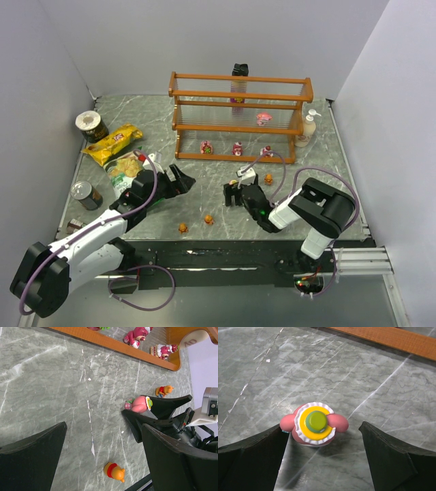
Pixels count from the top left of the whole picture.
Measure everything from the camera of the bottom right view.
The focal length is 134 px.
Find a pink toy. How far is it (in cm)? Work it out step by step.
Position in the image: (315, 424)
Edges: (300, 406), (328, 444)
Apparent span = sqrt((328 - 300)^2 + (444 - 406)^2) = 47 px
Actual span ≈ 3.7 cm
Distance from the camera = focal length * actual span / apparent span = 134 * 3.7 / 47 = 10.5 cm
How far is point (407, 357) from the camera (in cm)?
17.3
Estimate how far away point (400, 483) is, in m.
0.07
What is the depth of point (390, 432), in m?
0.15
